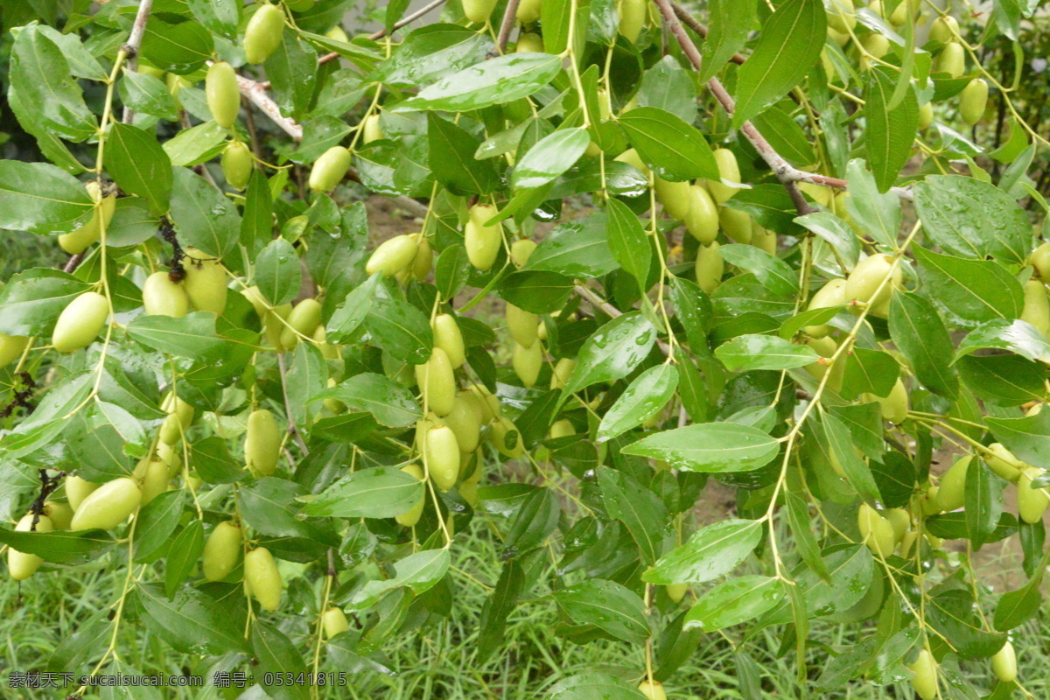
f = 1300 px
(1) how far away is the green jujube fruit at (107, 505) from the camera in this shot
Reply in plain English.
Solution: The green jujube fruit at (107, 505) is at a depth of 22.2 inches.
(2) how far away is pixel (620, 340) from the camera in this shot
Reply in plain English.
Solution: Pixel (620, 340) is at a depth of 21.0 inches.
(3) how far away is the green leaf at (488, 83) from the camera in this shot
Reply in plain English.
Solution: The green leaf at (488, 83) is at a depth of 17.6 inches.
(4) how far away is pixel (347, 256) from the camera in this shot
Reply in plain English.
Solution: Pixel (347, 256) is at a depth of 26.3 inches.
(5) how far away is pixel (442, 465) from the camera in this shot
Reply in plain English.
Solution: Pixel (442, 465) is at a depth of 22.2 inches.
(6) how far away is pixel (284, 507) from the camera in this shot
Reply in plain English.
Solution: Pixel (284, 507) is at a depth of 24.5 inches.
